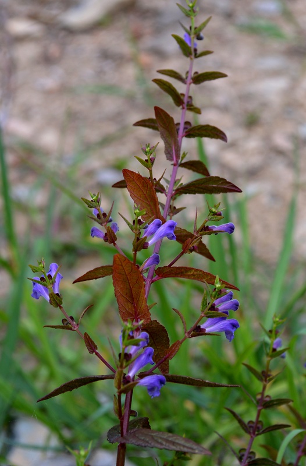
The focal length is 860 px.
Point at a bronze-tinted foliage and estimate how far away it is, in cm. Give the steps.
Position in the image: (130, 290)
Endpoints: (119, 254), (138, 320)
Span in pixels = sqrt((138 - 119)^2 + (320 - 254)^2) = 69 px
True span ≈ 2.8 cm
Distance = focal length * true span / span in pixels = 860 * 2.8 / 69 = 34.9 cm
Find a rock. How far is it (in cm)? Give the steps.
Position in the image: (24, 28)
Endpoints: (5, 25), (44, 31)
Span in pixels = sqrt((44 - 5)^2 + (31 - 25)^2) = 39 px
True span ≈ 6.8 cm
Distance = focal length * true span / span in pixels = 860 * 6.8 / 39 = 149.9 cm
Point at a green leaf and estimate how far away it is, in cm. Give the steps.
Position in the image: (162, 441)
Endpoints: (120, 437), (210, 453)
Span in pixels = sqrt((210 - 120)^2 + (453 - 437)^2) = 91 px
True span ≈ 3.5 cm
Distance = focal length * true span / span in pixels = 860 * 3.5 / 91 = 33.1 cm
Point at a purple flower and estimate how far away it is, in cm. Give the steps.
Position in the image: (44, 289)
Endpoints: (35, 299), (57, 265)
Span in pixels = sqrt((57 - 35)^2 + (299 - 265)^2) = 40 px
True span ≈ 1.7 cm
Distance = focal length * true span / span in pixels = 860 * 1.7 / 40 = 36.5 cm
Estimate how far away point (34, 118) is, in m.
1.278
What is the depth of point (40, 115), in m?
1.288
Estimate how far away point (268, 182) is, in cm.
108.4
